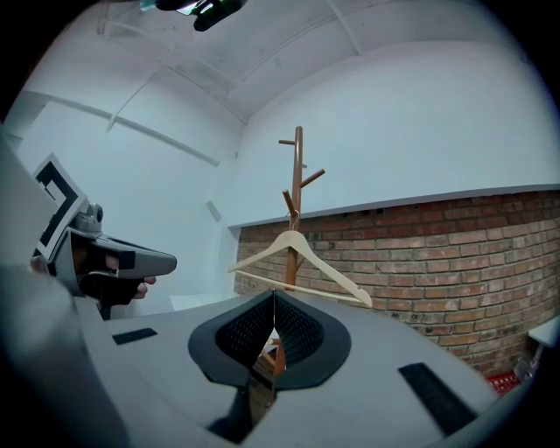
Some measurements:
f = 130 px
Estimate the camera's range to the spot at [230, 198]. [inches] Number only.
54.8

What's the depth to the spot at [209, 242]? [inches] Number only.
48.1

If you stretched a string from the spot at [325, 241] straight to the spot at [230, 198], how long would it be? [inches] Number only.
43.3

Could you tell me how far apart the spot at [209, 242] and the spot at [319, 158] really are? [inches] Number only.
47.8

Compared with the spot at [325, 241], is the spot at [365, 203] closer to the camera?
yes

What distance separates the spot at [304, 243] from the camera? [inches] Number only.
13.9

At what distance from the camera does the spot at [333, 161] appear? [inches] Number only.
26.8

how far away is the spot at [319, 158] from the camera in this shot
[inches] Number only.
29.4

